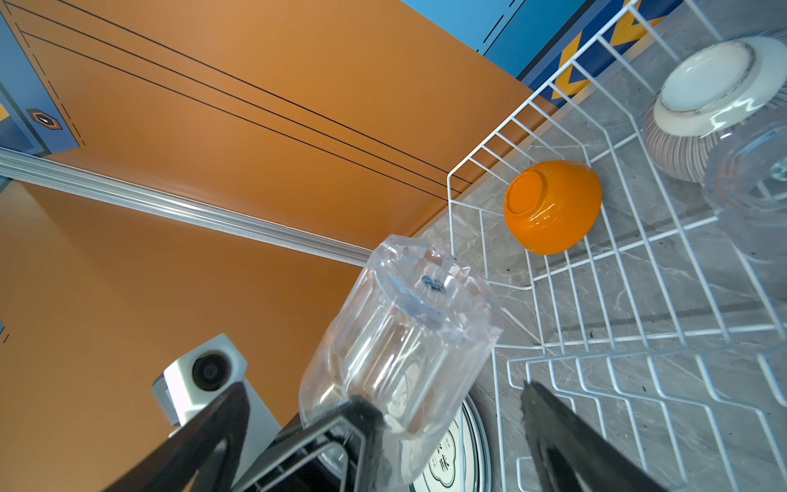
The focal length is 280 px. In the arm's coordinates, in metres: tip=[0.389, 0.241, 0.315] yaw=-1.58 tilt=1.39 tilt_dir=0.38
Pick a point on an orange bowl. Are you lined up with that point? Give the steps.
Orange bowl: pixel (553, 195)
Where the gripper would land if it went straight down: (758, 433)
Error right in the image ≈ -0.014 m
Error up in the image ≈ 0.209 m
Image right, in the arm's axes = (cos(yaw), sin(yaw)) = (cos(-1.58), sin(-1.58)) = (-0.009, -1.000)
Image up, in the arm's axes = (-sin(yaw), cos(yaw)) = (1.000, -0.009)
Move = error right · image right + error up · image up = -0.014 · (-0.009, -1.000) + 0.209 · (1.000, -0.009) = (0.209, 0.012) m
Goal = tip + move = (0.389, 0.241) + (0.209, 0.012) = (0.598, 0.253) m
Length of the move = √(0.209² + 0.012²) = 0.209 m
Lined up (within 0.02 m)? 0.209 ≥ 0.02, so no
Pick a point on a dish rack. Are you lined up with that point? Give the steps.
Dish rack: pixel (646, 318)
Where the gripper would land if it went straight down: (758, 433)
Error right in the image ≈ -0.023 m
Error up in the image ≈ 0.089 m
Image right, in the arm's axes = (cos(yaw), sin(yaw)) = (cos(-1.58), sin(-1.58)) = (-0.009, -1.000)
Image up, in the arm's axes = (-sin(yaw), cos(yaw)) = (1.000, -0.009)
Move = error right · image right + error up · image up = -0.023 · (-0.009, -1.000) + 0.089 · (1.000, -0.009) = (0.089, 0.022) m
Goal = tip + move = (0.389, 0.241) + (0.089, 0.022) = (0.478, 0.263) m
Length of the move = √(0.089² + 0.022²) = 0.092 m
Lined up (within 0.02 m)? 0.092 ≥ 0.02, so no
